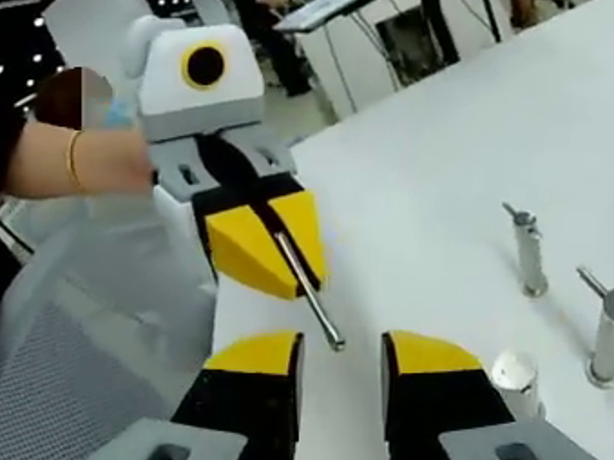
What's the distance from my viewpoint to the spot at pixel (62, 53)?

Approximately 346.9 cm

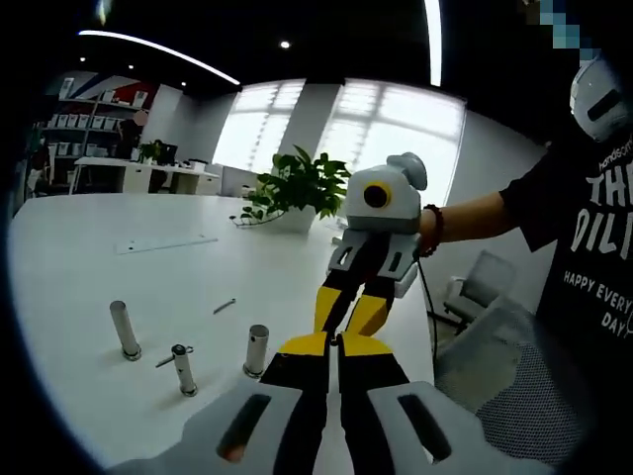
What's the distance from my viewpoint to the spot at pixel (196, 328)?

Approximately 21.4 cm

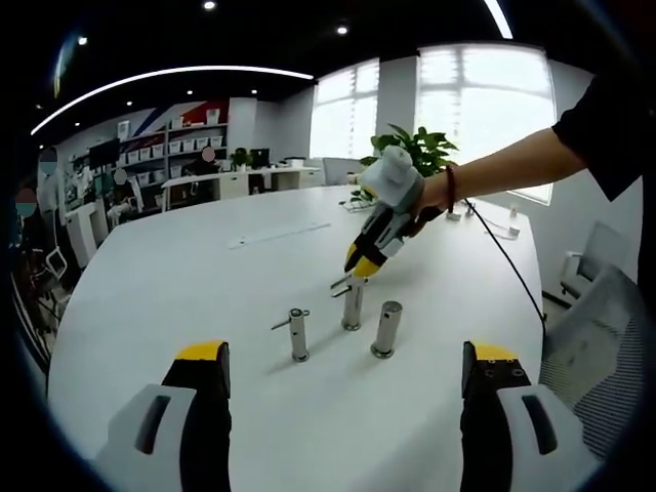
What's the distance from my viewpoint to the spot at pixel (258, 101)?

Approximately 443.4 cm

